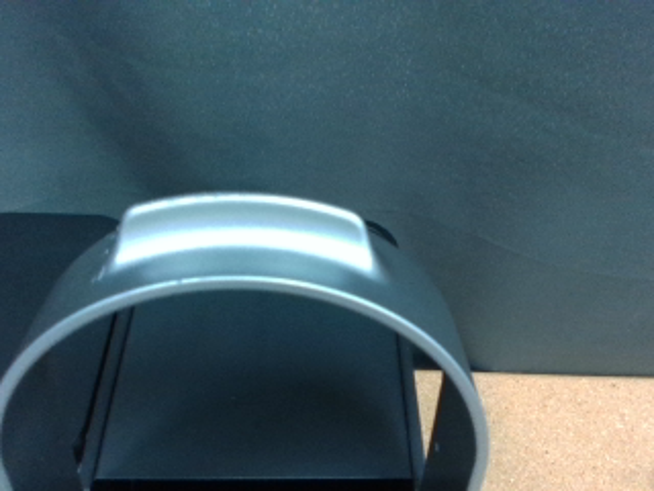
i need the depth for pixel <473, 305>
Measure in centimetres.
52.3 cm
I'd like to know which is nearer the camera: pixel <481, 176> or pixel <536, 88>.
pixel <536, 88>
depth of pixel <522, 373>
Measure in centimetres.
60.0 cm
